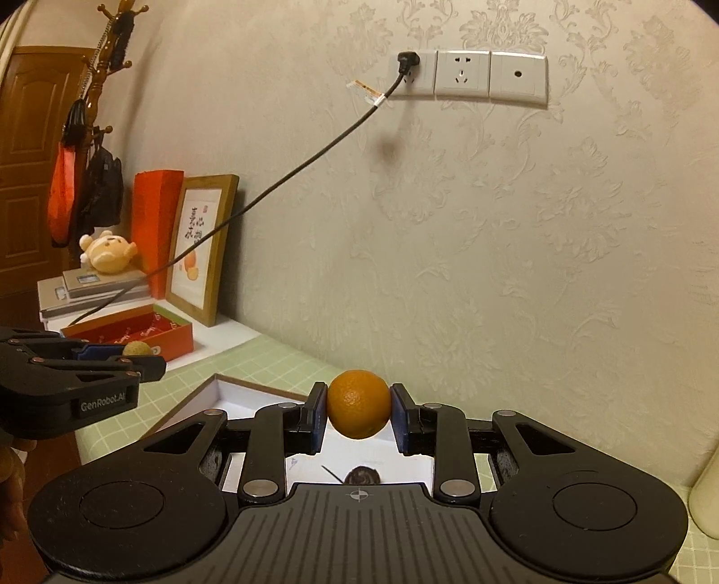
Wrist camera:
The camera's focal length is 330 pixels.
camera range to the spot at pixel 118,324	59 centimeters
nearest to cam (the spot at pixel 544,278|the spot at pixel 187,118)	The spot at pixel 544,278
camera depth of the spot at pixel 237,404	47 centimeters
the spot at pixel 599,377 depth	39 centimeters
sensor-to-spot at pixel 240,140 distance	69 centimeters
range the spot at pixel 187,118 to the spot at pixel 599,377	119 centimeters
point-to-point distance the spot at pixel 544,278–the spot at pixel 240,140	70 centimeters
